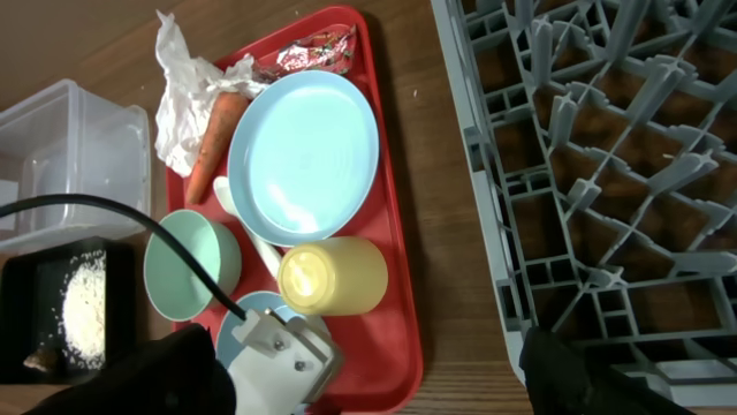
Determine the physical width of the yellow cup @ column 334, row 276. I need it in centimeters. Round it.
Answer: Around 6 cm across.
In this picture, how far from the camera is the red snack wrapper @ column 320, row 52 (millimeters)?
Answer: It's roughly 403 mm from the lens.
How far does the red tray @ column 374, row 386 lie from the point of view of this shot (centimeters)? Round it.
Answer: 34 cm or so.
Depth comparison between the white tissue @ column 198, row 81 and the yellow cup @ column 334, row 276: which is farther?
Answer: My answer is the white tissue.
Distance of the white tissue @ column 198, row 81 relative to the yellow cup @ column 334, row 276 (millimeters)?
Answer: roughly 295 mm
